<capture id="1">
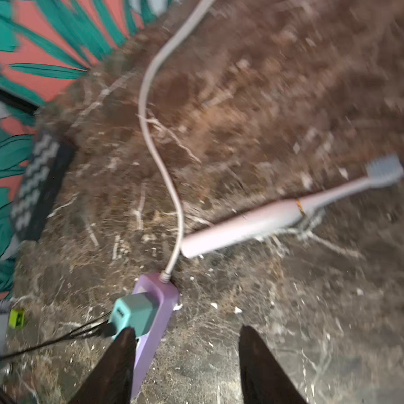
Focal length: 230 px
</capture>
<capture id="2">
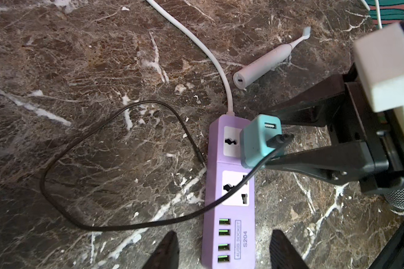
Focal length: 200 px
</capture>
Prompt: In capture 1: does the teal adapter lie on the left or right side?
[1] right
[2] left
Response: 2

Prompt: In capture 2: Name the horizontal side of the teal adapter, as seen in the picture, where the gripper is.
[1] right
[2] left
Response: 2

